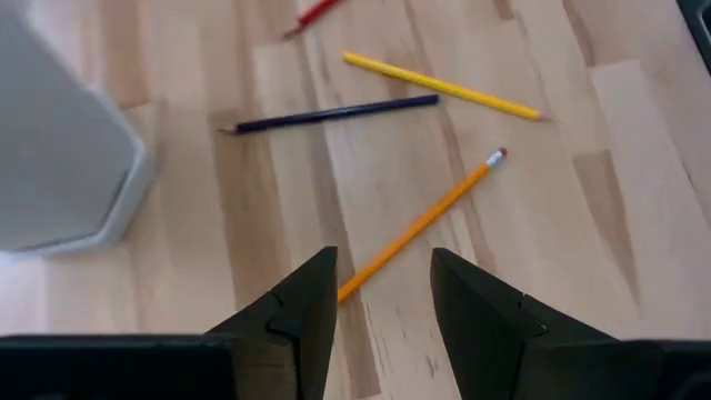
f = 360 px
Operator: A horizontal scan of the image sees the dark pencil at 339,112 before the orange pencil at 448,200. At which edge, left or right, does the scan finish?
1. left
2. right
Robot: 2.
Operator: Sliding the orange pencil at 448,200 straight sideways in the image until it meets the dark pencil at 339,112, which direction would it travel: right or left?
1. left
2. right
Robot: 1.
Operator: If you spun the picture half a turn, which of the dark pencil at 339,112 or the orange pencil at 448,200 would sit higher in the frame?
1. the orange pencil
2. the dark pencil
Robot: 1.
